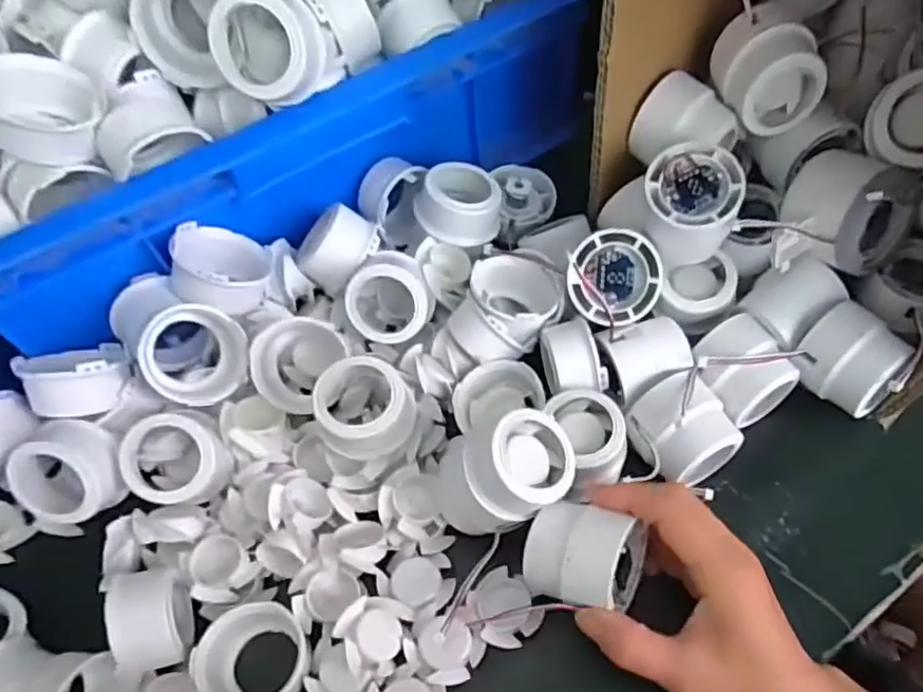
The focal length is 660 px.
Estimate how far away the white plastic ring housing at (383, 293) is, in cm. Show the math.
Opposite edges: (388, 251), (388, 346)
True size ≈ 5.8 cm
Size in pixels = 346 - 251 = 95 px
Distance = focal length × true size / size in pixels = 660 × 5.8 / 95 = 40.3 cm
